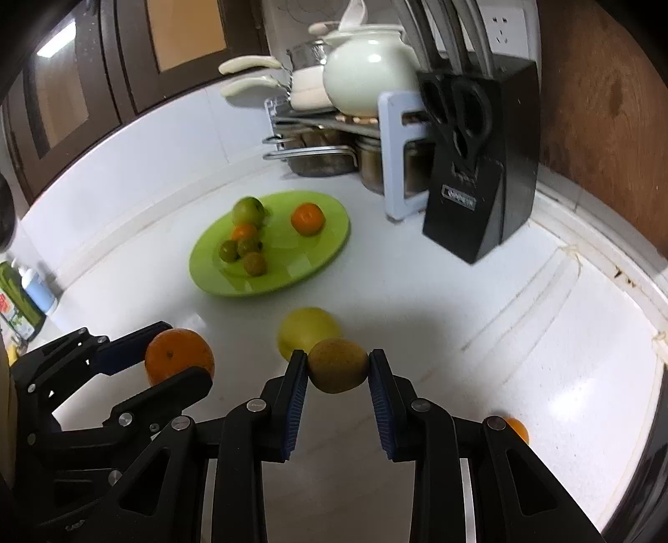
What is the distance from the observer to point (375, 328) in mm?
225

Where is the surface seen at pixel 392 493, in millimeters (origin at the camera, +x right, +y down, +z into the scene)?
(36, 139, 129)

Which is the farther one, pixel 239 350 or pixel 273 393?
pixel 239 350

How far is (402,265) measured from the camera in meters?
0.274

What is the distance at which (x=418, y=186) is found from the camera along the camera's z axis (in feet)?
1.035

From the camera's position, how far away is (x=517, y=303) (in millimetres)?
217

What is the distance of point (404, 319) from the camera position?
226 mm

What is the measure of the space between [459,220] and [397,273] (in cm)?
9.0

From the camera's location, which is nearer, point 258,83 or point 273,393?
point 273,393

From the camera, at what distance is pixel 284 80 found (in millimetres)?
450

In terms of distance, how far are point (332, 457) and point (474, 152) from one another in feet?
0.891

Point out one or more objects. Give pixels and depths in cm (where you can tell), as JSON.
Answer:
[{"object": "small orange fruit", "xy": [518, 430]}, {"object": "brownish-green kiwi-like fruit", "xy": [338, 370], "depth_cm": 10.7}, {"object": "yellow-green pear", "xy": [307, 328], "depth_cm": 18.0}]

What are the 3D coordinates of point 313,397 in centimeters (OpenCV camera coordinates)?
(-1.9, 8.6, 18.8)

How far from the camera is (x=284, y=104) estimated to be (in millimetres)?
465

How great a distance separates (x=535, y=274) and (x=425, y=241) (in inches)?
5.75

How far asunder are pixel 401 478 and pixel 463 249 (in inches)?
9.11

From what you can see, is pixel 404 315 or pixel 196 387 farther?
pixel 404 315

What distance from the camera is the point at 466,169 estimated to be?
0.208 metres
